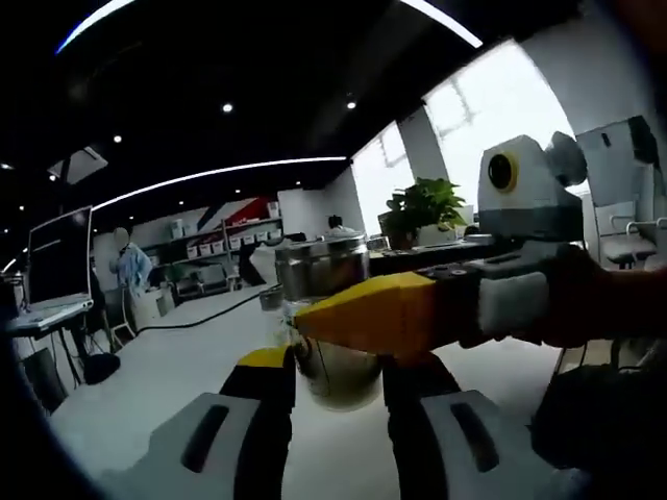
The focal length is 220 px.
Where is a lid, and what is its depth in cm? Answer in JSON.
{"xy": [350, 244], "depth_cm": 8.8}
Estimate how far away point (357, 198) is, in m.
4.50
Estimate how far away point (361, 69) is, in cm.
201.8
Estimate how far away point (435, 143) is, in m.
2.43
